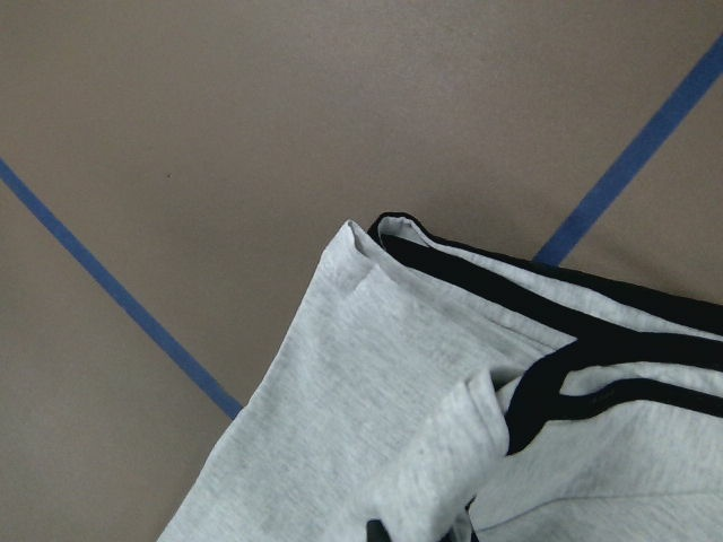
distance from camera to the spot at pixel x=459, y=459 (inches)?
The depth of the spot at pixel x=459, y=459 is 7in.
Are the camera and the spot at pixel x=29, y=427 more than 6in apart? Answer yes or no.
yes
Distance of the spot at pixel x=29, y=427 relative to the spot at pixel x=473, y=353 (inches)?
The spot at pixel x=473, y=353 and the spot at pixel x=29, y=427 are 11in apart.
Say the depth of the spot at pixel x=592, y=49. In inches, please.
The camera depth at the spot at pixel x=592, y=49 is 9in.
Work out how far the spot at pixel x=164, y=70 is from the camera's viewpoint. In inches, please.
The camera is separated from the spot at pixel x=164, y=70 by 11in.
